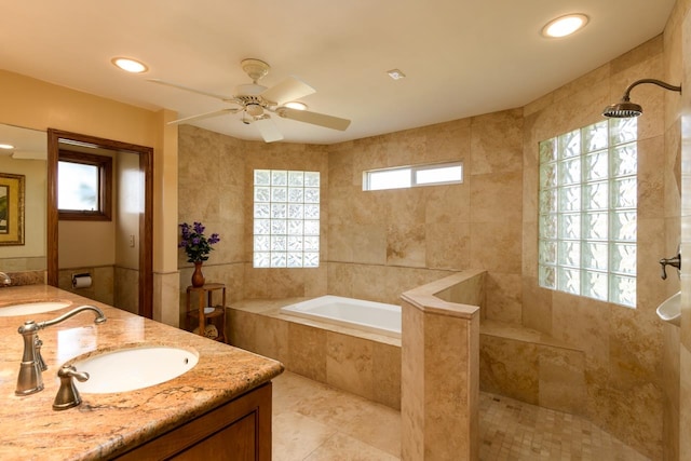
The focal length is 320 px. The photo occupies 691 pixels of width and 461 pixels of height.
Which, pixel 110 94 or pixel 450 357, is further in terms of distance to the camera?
pixel 110 94

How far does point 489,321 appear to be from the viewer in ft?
9.70

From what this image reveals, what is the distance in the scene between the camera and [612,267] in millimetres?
2072

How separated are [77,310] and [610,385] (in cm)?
288

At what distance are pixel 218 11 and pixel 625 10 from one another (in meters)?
2.04

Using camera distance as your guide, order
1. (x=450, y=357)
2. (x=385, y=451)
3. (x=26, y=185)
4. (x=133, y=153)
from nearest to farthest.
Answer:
(x=450, y=357) → (x=385, y=451) → (x=26, y=185) → (x=133, y=153)

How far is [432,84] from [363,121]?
959 mm

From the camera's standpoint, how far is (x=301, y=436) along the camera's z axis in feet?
6.79

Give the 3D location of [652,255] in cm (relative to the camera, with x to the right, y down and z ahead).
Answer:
(176, 14, 181)

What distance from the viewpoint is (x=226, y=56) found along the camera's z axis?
198 cm

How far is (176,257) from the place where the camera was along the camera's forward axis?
2.97 metres

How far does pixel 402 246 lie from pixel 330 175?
1343 millimetres

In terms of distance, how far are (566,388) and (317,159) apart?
3.38m

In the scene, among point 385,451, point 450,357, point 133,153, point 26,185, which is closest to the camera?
point 450,357

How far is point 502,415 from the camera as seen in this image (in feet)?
7.41

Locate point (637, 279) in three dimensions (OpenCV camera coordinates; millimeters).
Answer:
(1737, 289, 1881)

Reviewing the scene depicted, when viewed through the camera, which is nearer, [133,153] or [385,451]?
[385,451]

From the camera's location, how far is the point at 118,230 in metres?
3.46

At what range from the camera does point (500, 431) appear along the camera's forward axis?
82.2 inches

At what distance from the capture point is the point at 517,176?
292 centimetres

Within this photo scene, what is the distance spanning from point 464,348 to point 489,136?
7.50 feet

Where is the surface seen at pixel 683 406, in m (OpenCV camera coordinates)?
(1.45, 0.75, 1.35)

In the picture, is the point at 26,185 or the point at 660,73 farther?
the point at 26,185
